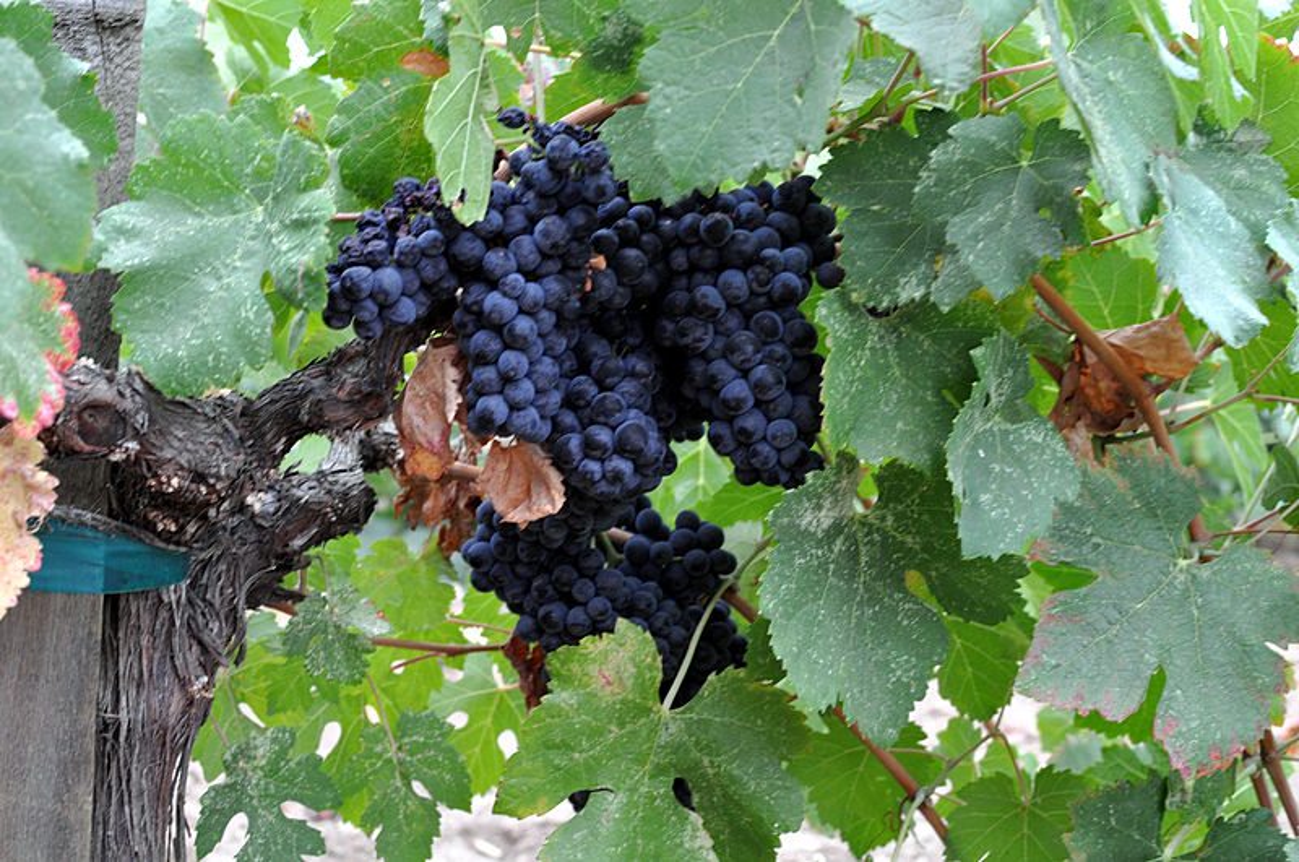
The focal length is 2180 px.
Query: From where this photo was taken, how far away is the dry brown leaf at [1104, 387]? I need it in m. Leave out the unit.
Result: 0.893
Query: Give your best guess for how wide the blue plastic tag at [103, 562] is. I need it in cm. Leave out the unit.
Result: 2.2
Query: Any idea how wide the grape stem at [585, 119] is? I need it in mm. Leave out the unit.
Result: 7
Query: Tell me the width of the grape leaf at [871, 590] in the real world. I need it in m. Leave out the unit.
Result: 0.098
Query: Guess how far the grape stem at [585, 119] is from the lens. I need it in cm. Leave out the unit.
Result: 82.2
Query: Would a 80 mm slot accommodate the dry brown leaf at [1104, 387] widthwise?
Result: yes
